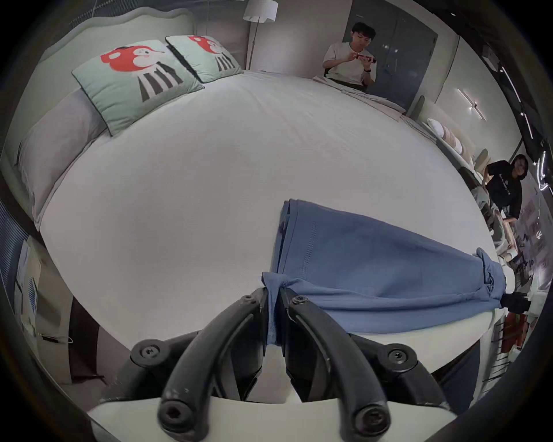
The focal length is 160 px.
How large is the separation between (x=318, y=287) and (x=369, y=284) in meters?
0.060

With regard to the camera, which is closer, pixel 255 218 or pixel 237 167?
pixel 255 218

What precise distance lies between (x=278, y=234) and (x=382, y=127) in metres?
0.602

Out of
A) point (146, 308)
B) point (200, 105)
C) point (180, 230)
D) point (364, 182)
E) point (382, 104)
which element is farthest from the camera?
point (382, 104)

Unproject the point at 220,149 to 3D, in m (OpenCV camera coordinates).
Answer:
(-0.090, -0.115, 0.238)

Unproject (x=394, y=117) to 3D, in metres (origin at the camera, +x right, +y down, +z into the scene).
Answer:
(0.678, -0.597, 0.660)

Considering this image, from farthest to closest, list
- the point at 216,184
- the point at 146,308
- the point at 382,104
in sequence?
the point at 382,104 → the point at 216,184 → the point at 146,308

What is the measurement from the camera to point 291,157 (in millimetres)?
245

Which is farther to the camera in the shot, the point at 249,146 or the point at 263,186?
the point at 249,146

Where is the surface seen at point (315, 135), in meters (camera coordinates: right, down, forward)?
(0.079, -0.175, 0.301)

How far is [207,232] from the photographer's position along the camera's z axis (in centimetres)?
16.1

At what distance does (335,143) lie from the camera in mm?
295

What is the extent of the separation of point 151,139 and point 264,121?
24.5 centimetres

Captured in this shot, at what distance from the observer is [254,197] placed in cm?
19.3

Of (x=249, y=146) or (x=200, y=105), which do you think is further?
(x=200, y=105)

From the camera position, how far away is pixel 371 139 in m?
0.351

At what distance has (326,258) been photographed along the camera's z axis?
157 millimetres

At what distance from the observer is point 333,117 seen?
0.394m

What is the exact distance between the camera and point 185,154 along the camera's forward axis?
22.4 centimetres

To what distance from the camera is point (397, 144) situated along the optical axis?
39.3 cm

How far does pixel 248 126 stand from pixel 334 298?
1.054ft

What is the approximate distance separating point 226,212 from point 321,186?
0.430ft

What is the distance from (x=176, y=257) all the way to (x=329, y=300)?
0.153 meters
